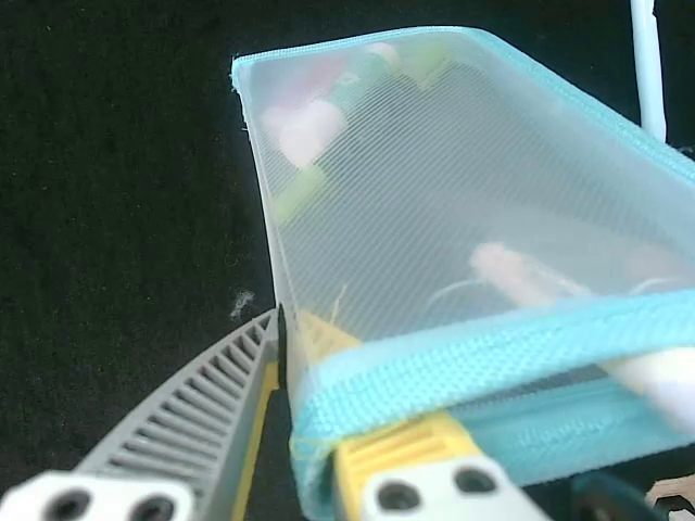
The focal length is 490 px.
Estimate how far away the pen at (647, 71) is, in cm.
28.3
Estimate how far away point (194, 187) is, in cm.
25.8
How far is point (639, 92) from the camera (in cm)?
26.6
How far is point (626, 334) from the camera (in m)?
0.093
